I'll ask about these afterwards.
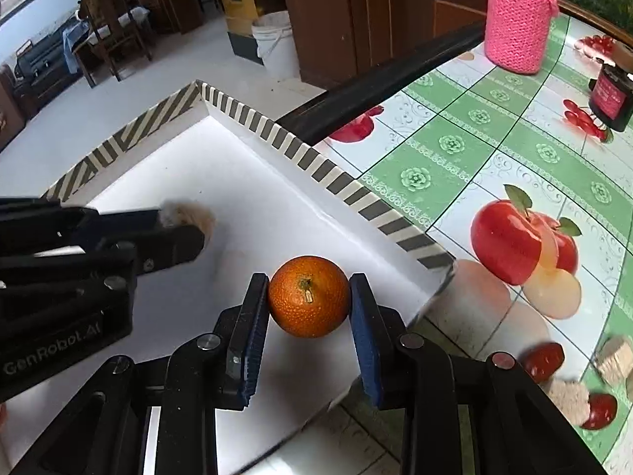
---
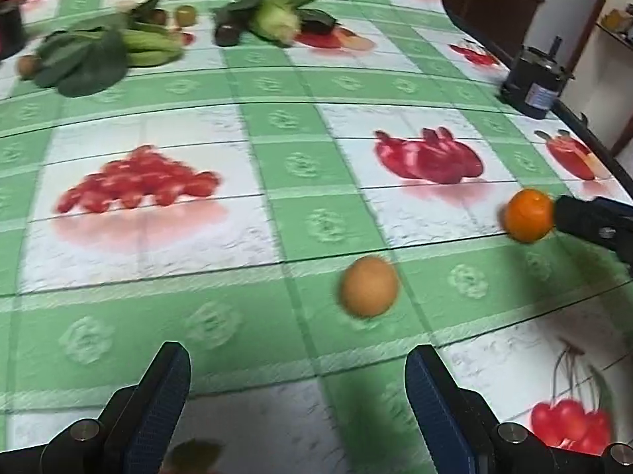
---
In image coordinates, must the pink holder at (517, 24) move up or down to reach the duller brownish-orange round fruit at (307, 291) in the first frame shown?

down

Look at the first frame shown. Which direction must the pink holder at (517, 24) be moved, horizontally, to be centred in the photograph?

left

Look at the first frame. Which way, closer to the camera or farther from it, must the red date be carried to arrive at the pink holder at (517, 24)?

farther

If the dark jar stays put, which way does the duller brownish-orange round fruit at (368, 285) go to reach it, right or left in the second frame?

left

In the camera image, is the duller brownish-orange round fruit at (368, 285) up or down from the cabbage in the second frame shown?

down

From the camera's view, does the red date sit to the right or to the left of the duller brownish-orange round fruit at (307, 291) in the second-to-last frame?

right

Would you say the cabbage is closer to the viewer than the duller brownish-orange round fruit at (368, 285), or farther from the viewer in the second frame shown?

farther

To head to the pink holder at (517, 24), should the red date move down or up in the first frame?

up

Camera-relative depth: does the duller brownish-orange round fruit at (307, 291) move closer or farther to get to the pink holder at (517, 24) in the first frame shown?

farther

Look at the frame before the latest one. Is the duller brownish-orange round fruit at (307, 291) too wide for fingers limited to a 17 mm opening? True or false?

true

